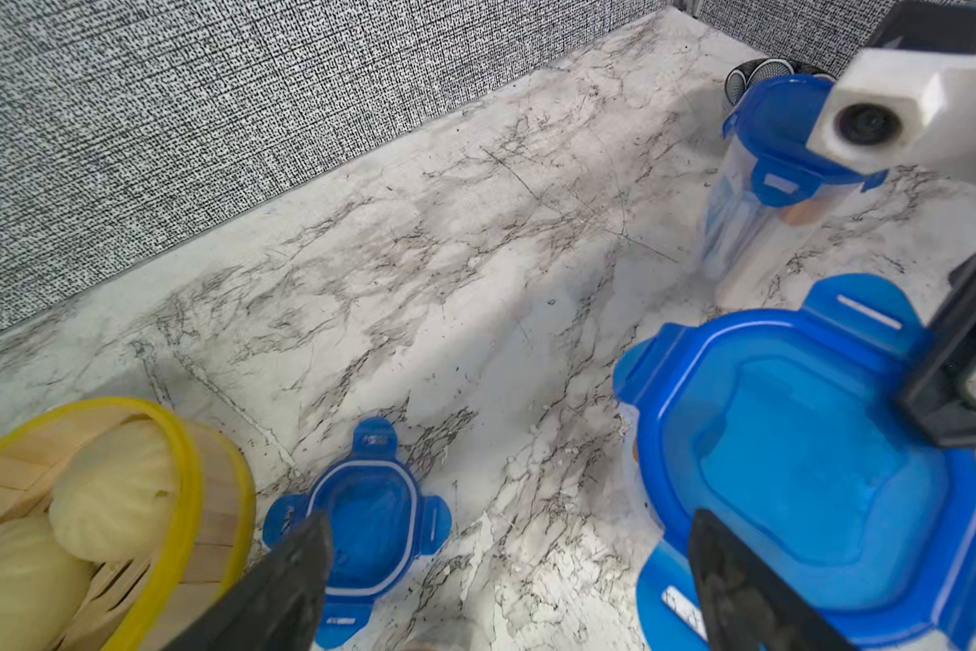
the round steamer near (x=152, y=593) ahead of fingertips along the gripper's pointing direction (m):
0.054
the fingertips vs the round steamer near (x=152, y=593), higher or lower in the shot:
higher
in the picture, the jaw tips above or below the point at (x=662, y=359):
below
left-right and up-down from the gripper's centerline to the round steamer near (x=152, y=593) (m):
left by 0.176, down by 0.124
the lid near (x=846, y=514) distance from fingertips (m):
0.122
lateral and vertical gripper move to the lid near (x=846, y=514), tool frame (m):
right by 0.115, down by 0.030
